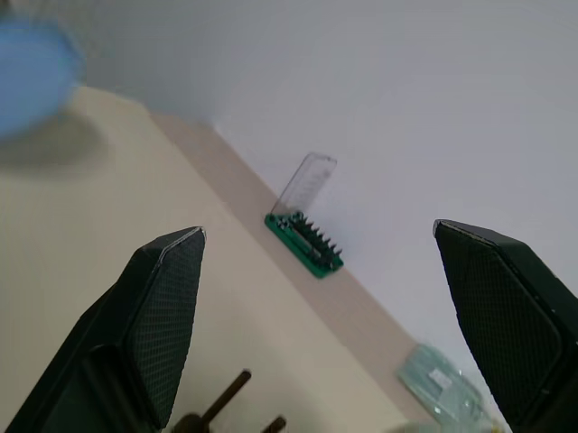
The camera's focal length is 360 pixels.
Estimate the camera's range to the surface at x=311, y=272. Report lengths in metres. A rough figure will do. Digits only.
0.62
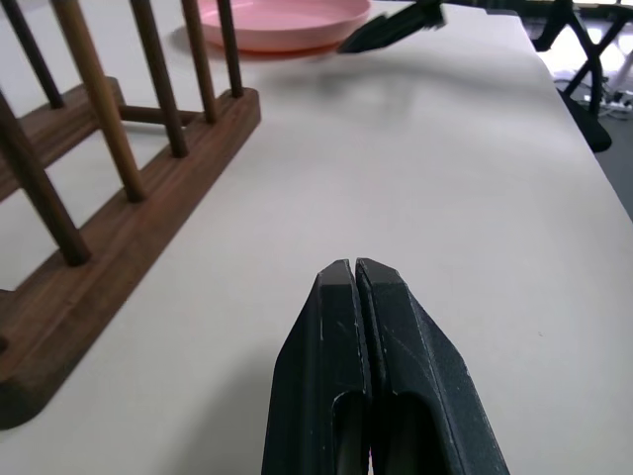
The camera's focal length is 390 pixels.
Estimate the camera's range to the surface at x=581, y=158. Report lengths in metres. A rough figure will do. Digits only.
0.23
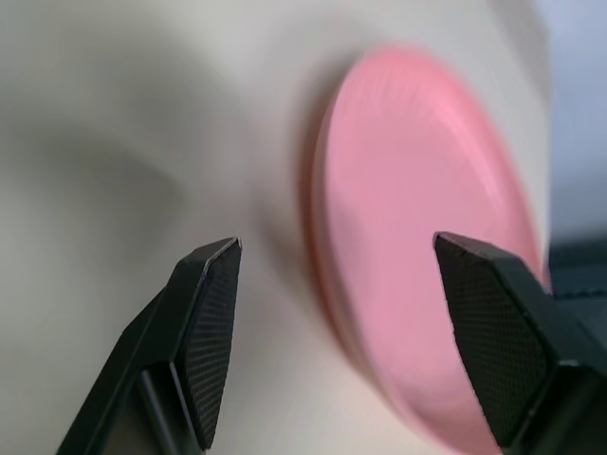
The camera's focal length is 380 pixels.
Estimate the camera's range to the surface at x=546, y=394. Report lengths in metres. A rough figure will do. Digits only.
0.06
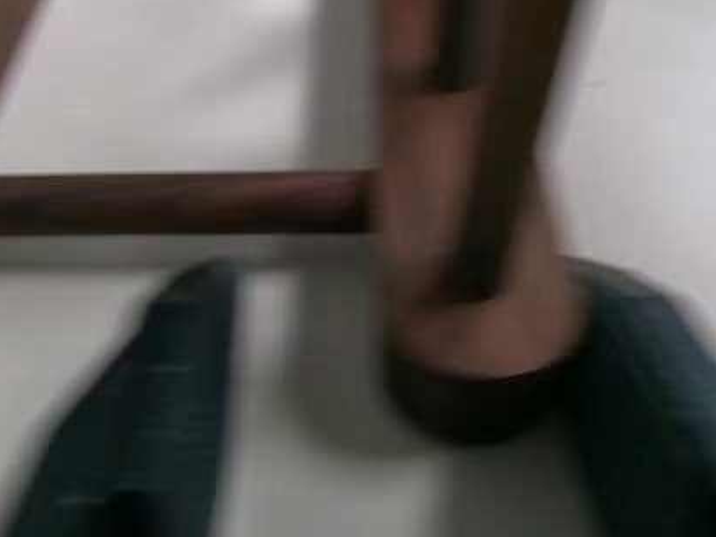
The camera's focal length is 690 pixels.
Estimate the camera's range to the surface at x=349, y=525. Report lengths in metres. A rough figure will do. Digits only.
0.08
